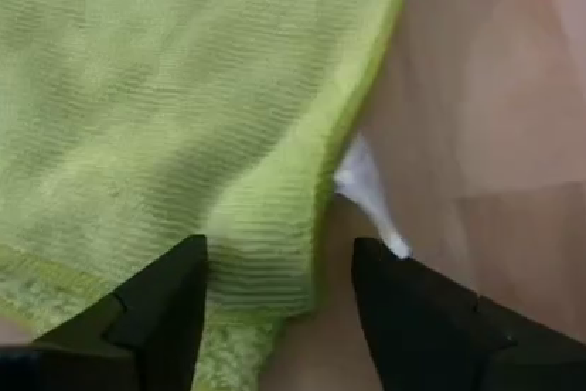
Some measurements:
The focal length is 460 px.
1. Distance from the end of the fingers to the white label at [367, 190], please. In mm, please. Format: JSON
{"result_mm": 25}
